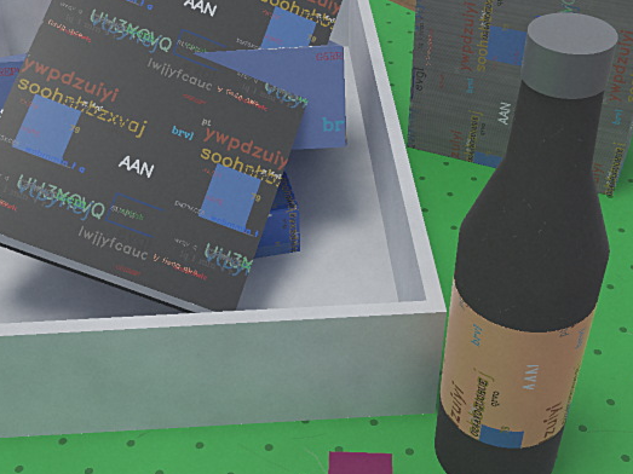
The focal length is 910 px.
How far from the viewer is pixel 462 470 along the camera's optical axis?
1.439 ft

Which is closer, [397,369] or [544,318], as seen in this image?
[544,318]

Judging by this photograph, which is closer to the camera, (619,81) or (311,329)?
(311,329)

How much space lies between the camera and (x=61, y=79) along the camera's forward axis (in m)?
0.503

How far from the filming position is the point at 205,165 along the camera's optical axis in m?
0.511

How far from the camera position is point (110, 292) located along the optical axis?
549mm

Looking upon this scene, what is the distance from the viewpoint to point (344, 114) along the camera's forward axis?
539 mm

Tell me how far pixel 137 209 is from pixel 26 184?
6.0 cm

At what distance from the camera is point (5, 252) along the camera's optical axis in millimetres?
578

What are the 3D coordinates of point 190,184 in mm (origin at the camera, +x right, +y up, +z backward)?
(-70, 29, -506)

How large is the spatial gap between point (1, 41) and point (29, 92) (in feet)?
0.889

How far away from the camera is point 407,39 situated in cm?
79.1

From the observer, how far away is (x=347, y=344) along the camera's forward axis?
442mm

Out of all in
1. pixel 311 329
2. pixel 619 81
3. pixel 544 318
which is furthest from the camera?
pixel 619 81

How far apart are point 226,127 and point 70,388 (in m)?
0.170

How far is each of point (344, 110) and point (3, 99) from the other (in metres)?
0.198

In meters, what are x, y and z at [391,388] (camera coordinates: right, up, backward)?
(0.038, -0.077, -0.466)
